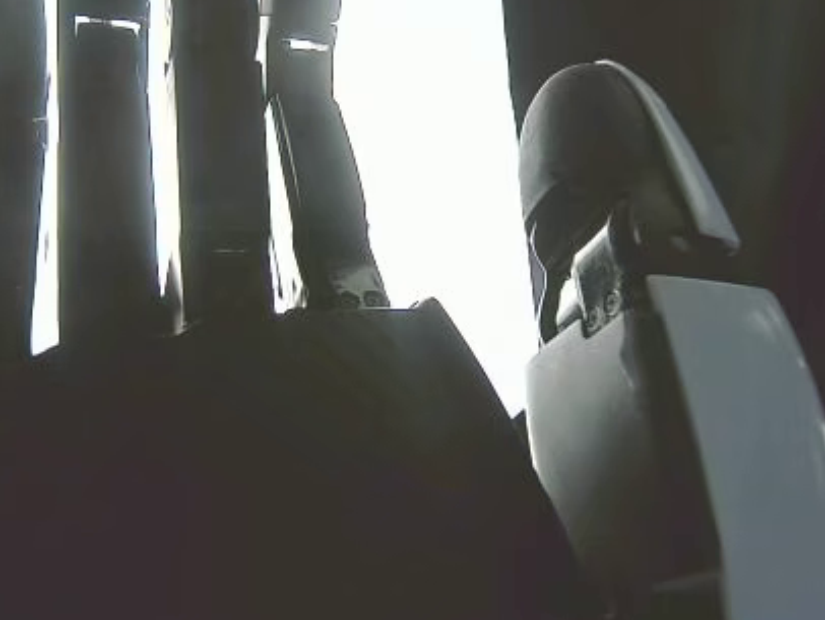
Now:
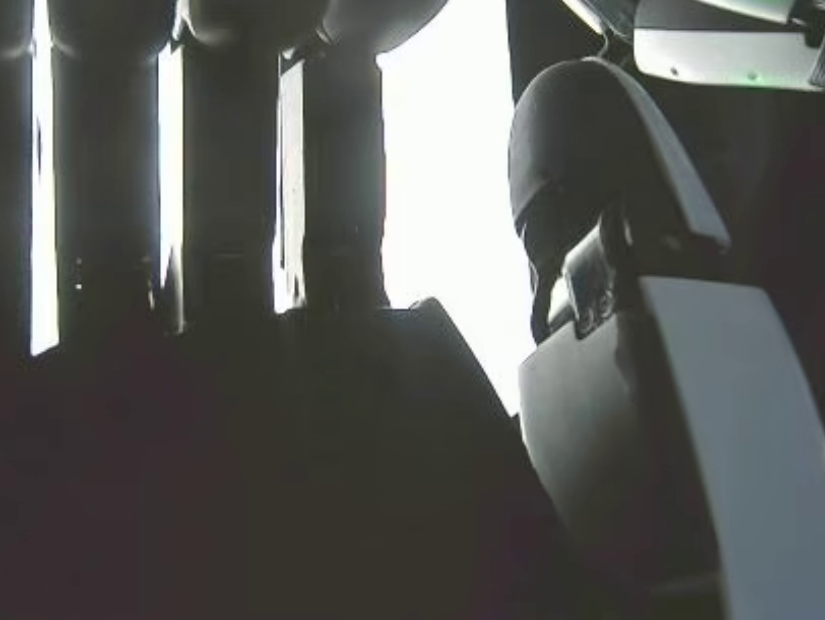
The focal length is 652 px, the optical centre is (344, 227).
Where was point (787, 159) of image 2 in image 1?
[801, 155]
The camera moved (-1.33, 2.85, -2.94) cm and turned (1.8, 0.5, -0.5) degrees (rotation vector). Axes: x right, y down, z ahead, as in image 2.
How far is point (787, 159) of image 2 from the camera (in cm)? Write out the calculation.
In image 1: (801, 155)
Lens distortion: too large to triangulate
Depth by eye ≈ 84.5 cm
